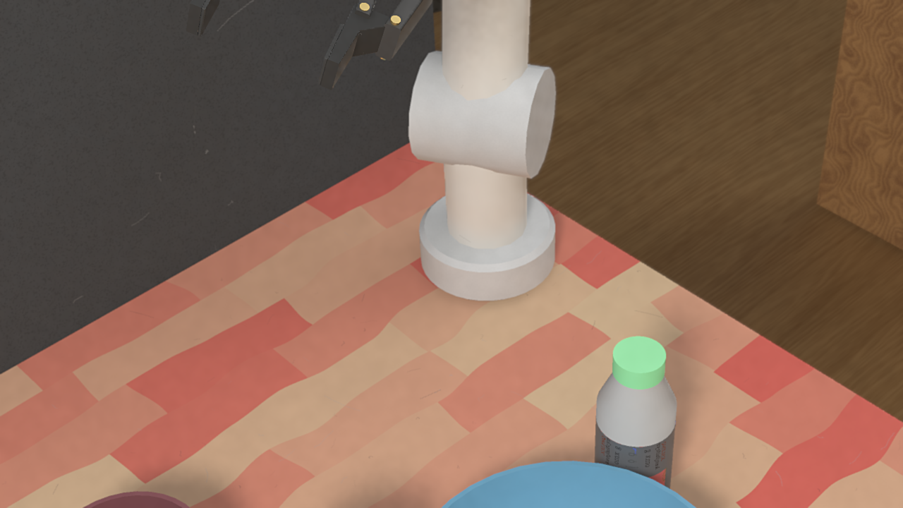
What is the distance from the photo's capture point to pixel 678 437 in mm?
975

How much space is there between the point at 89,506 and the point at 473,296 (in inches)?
13.43

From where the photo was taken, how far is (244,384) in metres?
1.028

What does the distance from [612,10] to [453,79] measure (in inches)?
88.27

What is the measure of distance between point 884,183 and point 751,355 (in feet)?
5.169

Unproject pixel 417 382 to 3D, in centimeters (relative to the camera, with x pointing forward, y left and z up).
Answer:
(102.3, 2.3, -8.8)

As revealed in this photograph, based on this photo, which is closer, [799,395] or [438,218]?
[799,395]

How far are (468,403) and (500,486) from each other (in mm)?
136

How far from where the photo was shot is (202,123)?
1.066 metres

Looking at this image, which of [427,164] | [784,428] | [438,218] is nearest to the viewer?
[784,428]

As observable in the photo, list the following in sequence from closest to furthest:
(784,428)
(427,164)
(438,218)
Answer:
(784,428), (438,218), (427,164)

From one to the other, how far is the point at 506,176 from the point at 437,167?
179 millimetres

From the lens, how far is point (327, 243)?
3.738 ft

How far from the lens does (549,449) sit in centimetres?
97.2

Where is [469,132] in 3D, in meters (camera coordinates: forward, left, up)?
(1.000, -0.012, 0.081)

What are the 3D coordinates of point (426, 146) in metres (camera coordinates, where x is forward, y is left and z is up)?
(1.019, 0.017, 0.073)

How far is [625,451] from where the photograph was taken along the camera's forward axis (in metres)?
0.873

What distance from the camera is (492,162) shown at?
101.1cm

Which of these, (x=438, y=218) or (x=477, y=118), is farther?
(x=438, y=218)

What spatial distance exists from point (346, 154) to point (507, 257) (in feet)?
0.626

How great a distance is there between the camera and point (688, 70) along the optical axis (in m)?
2.992

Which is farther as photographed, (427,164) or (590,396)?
(427,164)

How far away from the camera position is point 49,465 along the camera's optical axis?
97.9 cm
